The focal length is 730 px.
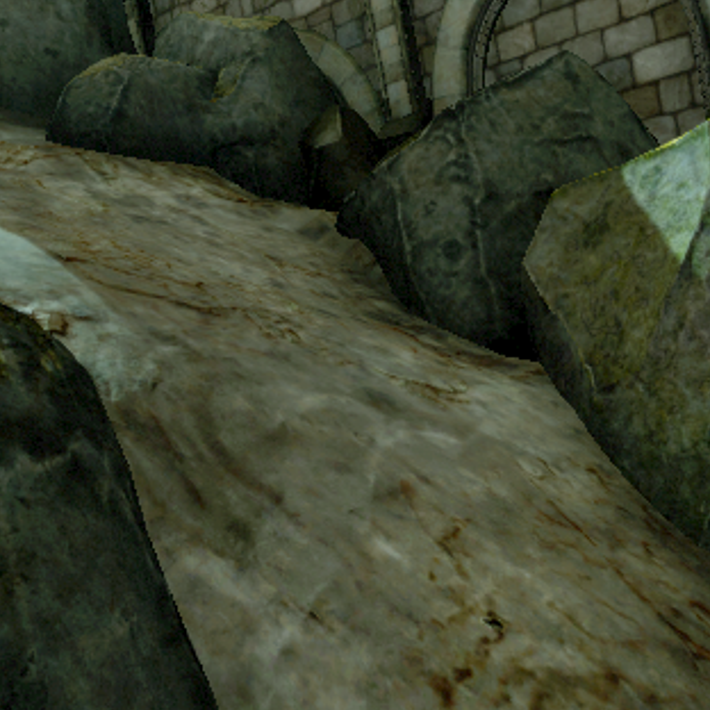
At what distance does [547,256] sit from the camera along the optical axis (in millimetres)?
5417

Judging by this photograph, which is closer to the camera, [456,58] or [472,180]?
[472,180]

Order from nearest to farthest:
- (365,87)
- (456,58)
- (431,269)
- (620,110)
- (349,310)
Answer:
(349,310) → (431,269) → (620,110) → (456,58) → (365,87)

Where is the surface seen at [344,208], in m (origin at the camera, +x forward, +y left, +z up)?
(7.76, 0.12, 1.61)

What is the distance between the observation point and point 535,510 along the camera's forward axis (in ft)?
12.5

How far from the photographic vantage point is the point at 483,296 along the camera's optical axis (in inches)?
250

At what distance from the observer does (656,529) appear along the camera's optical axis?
402 cm

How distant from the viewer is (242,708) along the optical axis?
261 cm

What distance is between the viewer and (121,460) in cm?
202

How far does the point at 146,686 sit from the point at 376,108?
997cm

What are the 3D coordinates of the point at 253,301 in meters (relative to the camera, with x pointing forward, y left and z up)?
(5.23, 0.74, 0.41)

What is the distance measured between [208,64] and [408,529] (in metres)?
8.77

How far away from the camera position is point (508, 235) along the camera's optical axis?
256 inches

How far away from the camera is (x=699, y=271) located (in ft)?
14.1

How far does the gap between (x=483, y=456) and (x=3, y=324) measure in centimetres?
280

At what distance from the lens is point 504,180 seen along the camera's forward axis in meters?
6.56

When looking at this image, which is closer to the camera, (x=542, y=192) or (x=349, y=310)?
(x=349, y=310)

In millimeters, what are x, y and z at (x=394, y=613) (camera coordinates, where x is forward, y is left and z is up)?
(3023, -156, -1021)

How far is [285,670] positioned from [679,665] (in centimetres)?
165

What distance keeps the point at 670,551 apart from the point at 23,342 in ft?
10.9

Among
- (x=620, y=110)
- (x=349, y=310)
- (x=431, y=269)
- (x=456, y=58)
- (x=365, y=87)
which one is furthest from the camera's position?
(x=365, y=87)

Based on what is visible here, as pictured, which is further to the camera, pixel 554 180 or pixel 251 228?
pixel 251 228

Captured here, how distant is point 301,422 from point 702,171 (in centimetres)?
288
